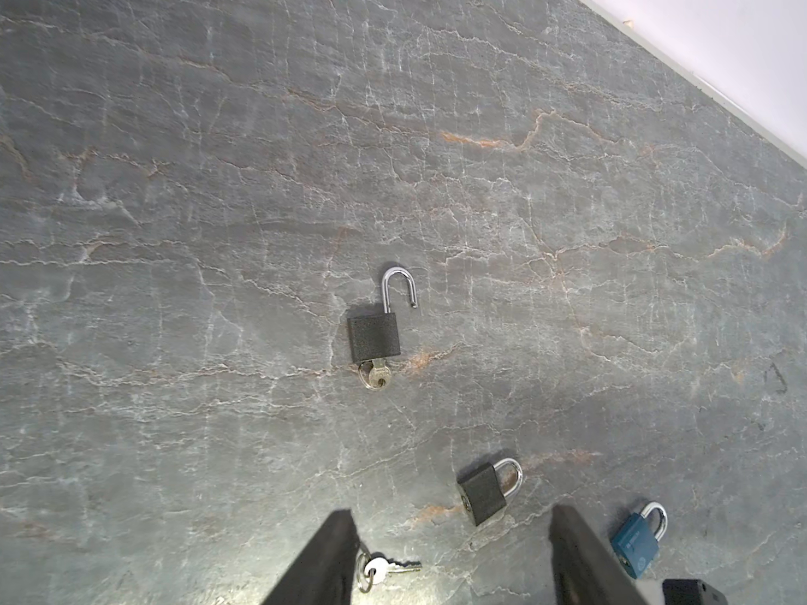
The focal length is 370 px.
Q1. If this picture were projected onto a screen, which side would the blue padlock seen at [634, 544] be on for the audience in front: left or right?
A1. Right

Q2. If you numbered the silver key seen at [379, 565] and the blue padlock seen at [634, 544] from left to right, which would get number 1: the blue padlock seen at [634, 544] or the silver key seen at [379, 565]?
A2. The silver key

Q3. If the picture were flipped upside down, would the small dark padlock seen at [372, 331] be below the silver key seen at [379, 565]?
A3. Yes

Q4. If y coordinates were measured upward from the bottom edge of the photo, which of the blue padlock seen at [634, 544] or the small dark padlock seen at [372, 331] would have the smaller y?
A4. The blue padlock

